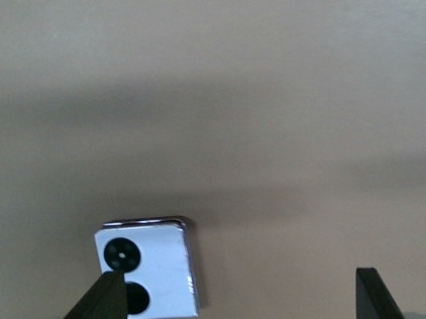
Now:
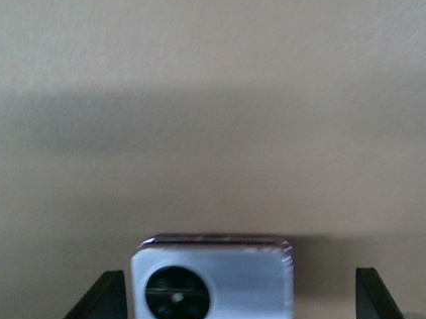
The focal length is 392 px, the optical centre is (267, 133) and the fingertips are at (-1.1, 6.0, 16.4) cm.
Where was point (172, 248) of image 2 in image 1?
[118, 228]
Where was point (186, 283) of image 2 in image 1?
[125, 246]
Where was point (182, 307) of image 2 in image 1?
[126, 260]
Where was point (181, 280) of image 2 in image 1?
[122, 245]
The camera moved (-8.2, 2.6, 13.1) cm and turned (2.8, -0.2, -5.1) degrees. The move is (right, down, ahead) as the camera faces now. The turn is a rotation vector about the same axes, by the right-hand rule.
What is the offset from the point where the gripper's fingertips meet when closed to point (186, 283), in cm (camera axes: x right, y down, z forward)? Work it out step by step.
Match in image 1: (125, 246)
Lens distortion: small
With the camera's turn undone = (125, 246) rotated by (-2.8, 0.2, 5.1) degrees = (114, 254)
Disparity in x = 114 - 186 = -72 px
Pixels from centre = 114 - 267 = -153 px
Depth = (focal length * move right - pixels from centre * move ahead) / disparity = (392 * (-8.2) - (-153) * 13.1) / (-72) = (-3214.4 - (-2004.3)) / (-72) = -1210.1 / (-72) = 16.8 cm
Right of the camera = (x - centre x) * depth / focal length = (186 - 267) * 16.8 / 392 = -3.5 cm
Down from the camera = (y - centre y) * depth / focal length = (283 - 133) * 16.8 / 392 = 6.4 cm
From the fingertips = (right, down, depth) - fingertips = (-3.5, 6.4, 16.8) - (-1.1, 6.0, 16.4) = (-2.4, 0.4, 0.4) cm
Between the fingers? maybe
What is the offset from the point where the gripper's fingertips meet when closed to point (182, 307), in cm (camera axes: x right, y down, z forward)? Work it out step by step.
Match in image 1: (126, 260)
Lens distortion: small
With the camera's turn undone = (126, 260) rotated by (-2.8, 0.2, 5.1) degrees = (113, 268)
Disparity in x = 113 - 182 = -69 px
Pixels from centre = 113 - 267 = -154 px
Depth = (focal length * move right - pixels from centre * move ahead) / disparity = (392 * (-8.2) - (-154) * 13.1) / (-69) = (-3214.4 - (-2017.4)) / (-69) = -1197 / (-69) = 17.3 cm
Right of the camera = (x - centre x) * depth / focal length = (182 - 267) * 17.3 / 392 = -3.8 cm
Down from the camera = (y - centre y) * depth / focal length = (307 - 133) * 17.3 / 392 = 7.7 cm
From the fingertips = (right, down, depth) - fingertips = (-3.8, 7.7, 17.3) - (-1.1, 6.0, 16.4) = (-2.7, 1.7, 0.9) cm
Between the fingers? maybe
